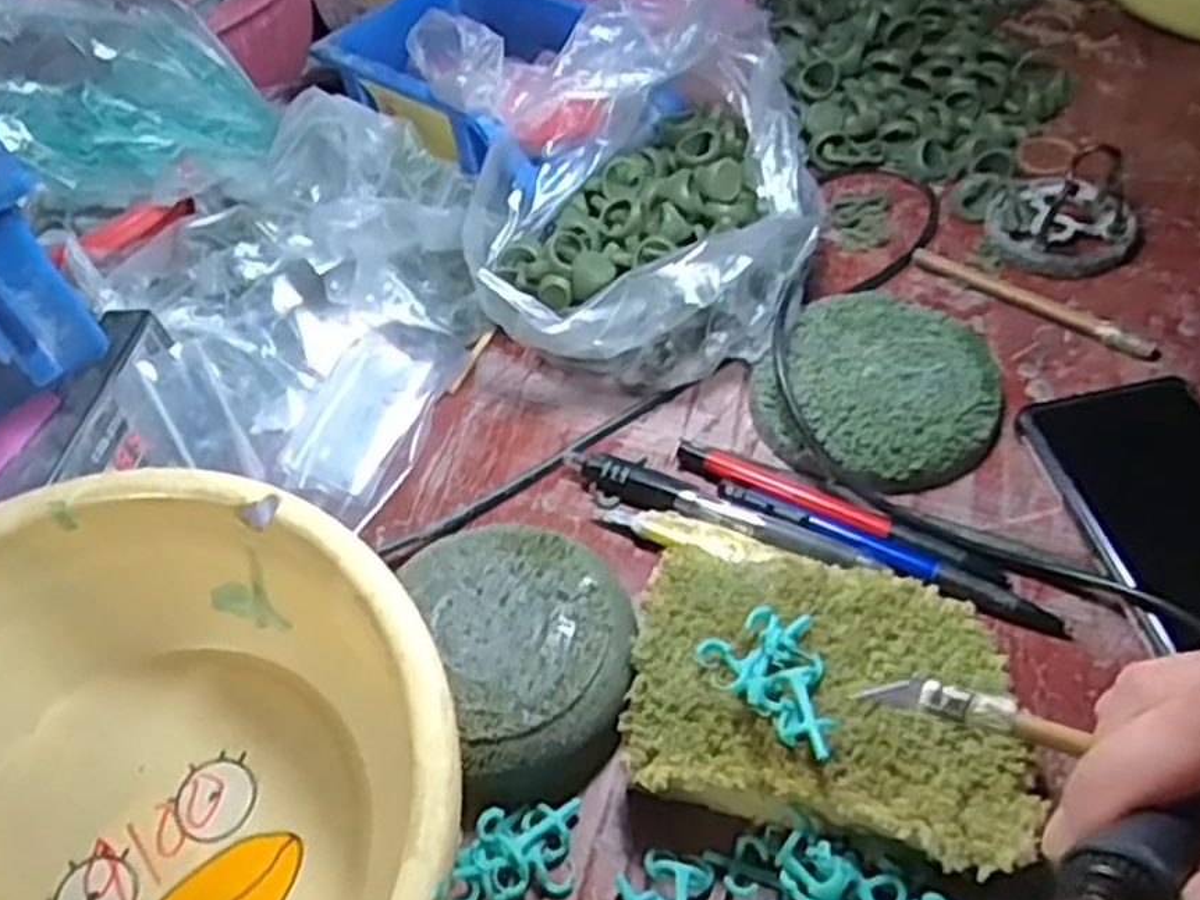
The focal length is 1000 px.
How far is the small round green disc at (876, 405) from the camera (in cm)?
45.1
